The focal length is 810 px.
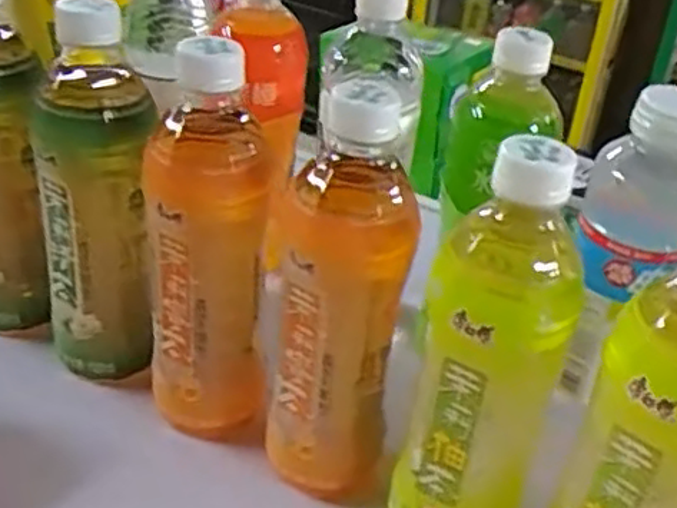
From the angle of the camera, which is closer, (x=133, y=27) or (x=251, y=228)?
(x=251, y=228)

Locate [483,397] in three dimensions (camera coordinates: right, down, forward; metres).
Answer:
(0.061, 0.061, 0.341)

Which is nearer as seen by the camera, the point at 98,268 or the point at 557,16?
the point at 98,268

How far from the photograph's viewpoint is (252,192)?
387 millimetres

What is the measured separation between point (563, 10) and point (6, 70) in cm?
256.4

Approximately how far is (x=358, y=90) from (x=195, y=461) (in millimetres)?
225

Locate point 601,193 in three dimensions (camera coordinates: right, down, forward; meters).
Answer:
(0.143, -0.033, 0.435)

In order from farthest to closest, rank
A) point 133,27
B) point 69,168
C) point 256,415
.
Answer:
point 133,27, point 256,415, point 69,168

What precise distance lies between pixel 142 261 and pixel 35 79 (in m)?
0.112

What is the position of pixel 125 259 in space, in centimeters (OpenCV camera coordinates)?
(-11.8, 0.3, 45.4)

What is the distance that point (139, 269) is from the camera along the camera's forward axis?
1.502 ft

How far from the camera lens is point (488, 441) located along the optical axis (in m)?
0.355

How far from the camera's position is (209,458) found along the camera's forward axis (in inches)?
17.61

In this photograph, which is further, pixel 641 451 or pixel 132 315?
pixel 132 315

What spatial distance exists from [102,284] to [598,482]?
0.282 m

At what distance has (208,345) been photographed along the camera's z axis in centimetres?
43.0

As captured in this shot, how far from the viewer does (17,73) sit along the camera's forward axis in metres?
0.440

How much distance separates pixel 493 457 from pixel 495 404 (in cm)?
3.2

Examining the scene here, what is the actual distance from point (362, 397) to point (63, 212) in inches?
7.28

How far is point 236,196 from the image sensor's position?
38.3 cm

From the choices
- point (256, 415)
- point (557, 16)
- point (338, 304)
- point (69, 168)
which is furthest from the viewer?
point (557, 16)

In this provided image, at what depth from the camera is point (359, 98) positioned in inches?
13.45

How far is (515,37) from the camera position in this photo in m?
0.433
